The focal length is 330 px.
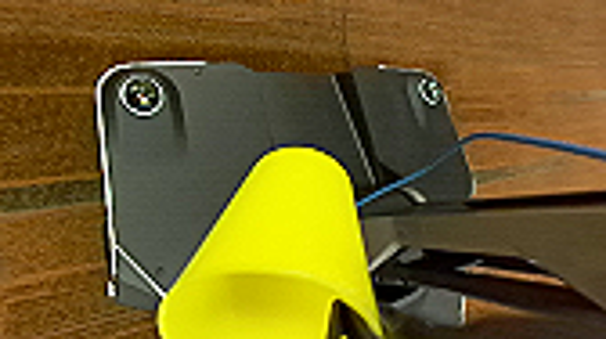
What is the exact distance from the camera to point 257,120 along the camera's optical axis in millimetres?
504

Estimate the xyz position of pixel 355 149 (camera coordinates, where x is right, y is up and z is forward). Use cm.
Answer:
(9.8, 3.7, 61.1)

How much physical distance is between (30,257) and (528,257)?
0.72 m

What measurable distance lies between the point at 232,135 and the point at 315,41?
49.5 cm

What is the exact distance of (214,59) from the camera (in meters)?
0.75

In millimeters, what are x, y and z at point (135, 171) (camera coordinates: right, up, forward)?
(-214, -2, 417)

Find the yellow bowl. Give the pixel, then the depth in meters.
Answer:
(272, 254), 0.103 meters

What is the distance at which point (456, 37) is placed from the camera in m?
1.06

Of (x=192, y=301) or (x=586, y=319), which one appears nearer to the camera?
(x=192, y=301)

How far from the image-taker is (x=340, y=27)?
2.991ft

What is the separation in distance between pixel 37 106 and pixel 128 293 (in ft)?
1.36

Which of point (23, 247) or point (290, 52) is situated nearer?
point (23, 247)

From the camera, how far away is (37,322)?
56.0 centimetres

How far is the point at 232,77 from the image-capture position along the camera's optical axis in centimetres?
50.9

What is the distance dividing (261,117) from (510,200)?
0.35m

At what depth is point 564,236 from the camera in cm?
18.9

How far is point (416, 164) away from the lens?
2.044 feet

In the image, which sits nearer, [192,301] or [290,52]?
[192,301]
